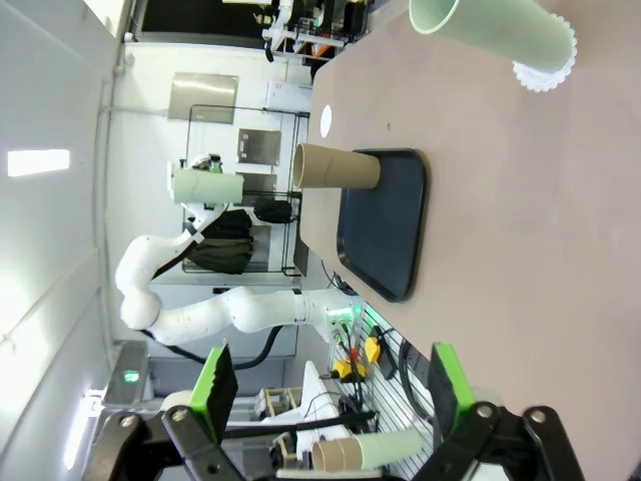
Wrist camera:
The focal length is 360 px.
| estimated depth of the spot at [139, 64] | 3.58 metres |
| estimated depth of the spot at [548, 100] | 0.31 metres |
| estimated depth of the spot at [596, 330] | 0.26 metres |
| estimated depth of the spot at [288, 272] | 4.71 metres |
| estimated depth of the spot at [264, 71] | 4.03 metres |
